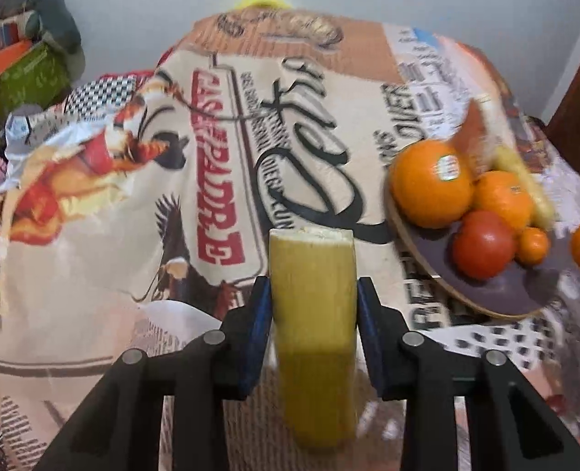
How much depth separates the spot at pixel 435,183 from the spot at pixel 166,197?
34mm
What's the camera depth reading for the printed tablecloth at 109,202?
171mm
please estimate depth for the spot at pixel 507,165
204mm
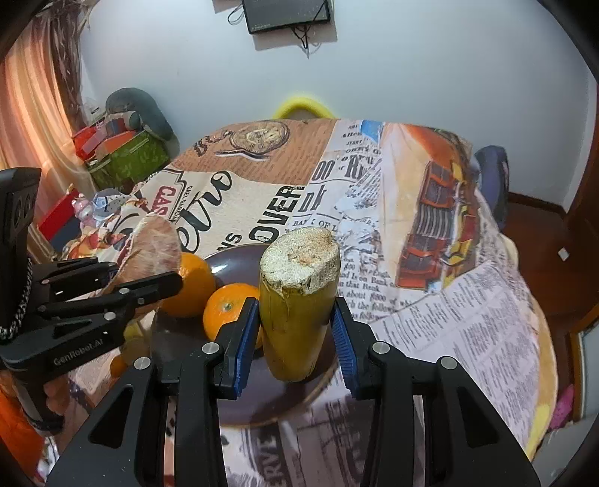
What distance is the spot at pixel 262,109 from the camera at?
1114mm
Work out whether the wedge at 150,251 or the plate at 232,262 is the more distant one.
the plate
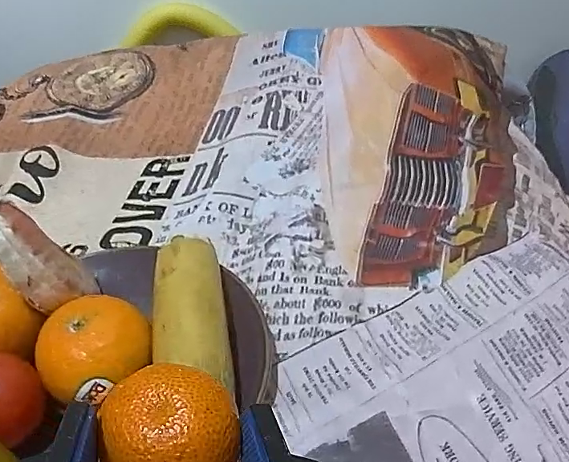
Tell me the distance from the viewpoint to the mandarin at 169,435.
101mm
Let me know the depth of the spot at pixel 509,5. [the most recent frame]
1178mm
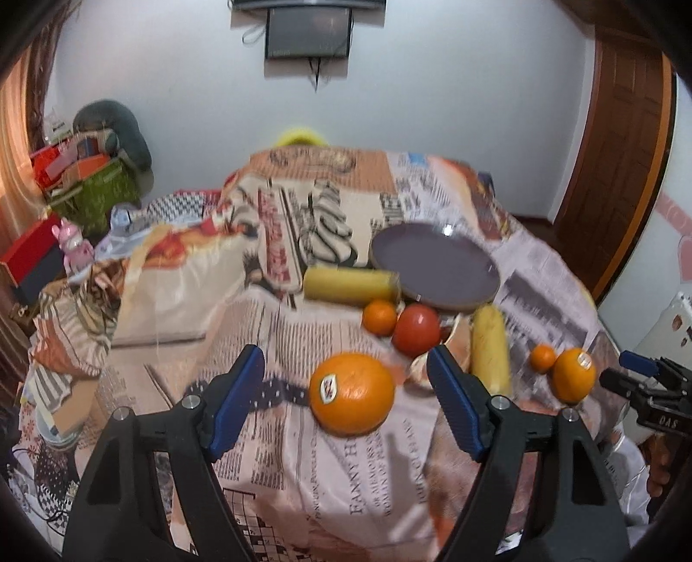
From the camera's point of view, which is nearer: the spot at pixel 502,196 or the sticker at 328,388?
the sticker at 328,388
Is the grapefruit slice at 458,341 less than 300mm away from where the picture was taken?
yes
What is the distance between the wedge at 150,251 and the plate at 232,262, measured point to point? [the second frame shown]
117mm
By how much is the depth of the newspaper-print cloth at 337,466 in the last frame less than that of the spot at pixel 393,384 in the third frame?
72mm
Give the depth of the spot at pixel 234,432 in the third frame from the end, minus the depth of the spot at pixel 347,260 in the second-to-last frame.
-173mm
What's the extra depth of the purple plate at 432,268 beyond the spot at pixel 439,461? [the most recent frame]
206mm
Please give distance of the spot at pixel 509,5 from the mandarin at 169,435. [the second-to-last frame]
1439mm
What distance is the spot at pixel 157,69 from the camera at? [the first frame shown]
250mm
